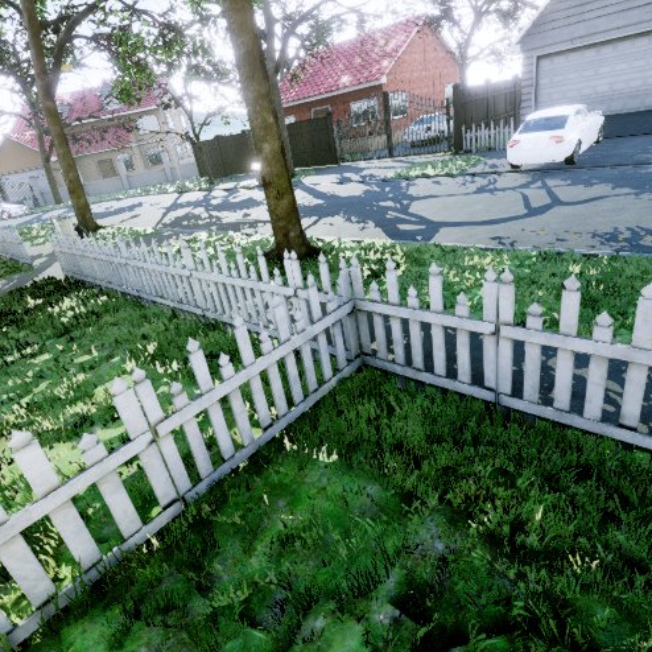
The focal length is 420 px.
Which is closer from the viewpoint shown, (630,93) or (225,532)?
(225,532)

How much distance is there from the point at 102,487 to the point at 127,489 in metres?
0.86

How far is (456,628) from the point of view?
6.66 feet

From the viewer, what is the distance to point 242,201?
56.8 feet

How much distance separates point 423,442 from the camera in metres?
3.06

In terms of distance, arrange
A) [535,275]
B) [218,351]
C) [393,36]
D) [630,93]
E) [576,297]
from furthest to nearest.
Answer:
[393,36]
[630,93]
[535,275]
[218,351]
[576,297]

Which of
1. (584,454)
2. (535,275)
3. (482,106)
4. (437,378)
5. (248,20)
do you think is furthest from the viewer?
(482,106)

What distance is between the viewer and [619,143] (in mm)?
13656

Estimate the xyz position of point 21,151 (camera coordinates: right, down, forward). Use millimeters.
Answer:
(-27137, -15590, 36029)

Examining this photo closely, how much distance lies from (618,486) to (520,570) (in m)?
0.88

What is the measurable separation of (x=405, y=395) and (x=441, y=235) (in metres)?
5.59

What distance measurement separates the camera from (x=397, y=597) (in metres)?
2.19

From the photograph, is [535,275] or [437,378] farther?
[535,275]

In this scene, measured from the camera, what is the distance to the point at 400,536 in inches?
97.4

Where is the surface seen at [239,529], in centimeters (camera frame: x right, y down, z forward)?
(-55, 128, 266)

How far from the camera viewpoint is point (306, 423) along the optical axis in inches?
136

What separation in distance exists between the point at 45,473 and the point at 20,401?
3.15 meters

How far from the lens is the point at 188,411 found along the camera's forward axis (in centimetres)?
267

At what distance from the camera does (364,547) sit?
2.45 m

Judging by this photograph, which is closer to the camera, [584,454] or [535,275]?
[584,454]

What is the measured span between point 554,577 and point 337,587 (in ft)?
3.39

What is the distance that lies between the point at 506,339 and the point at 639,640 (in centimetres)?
167

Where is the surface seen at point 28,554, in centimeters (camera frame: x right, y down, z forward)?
(-153, 117, 212)
